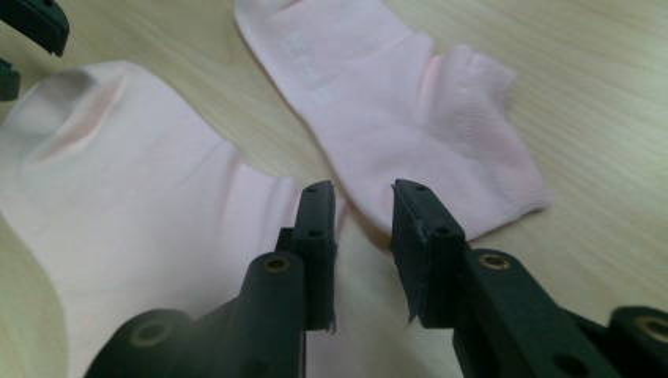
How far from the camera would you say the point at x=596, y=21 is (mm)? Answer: About 183 mm from the camera.
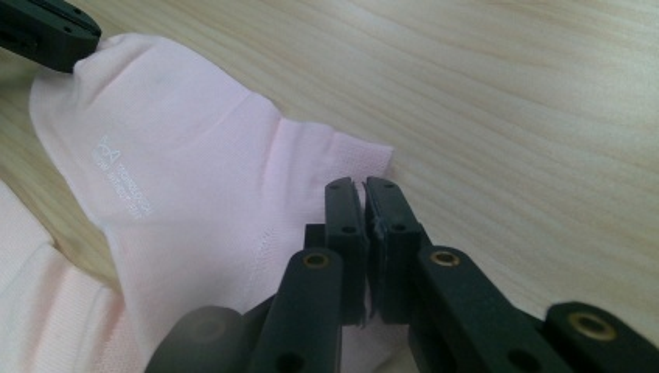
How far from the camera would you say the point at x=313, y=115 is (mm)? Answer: About 138 mm from the camera.
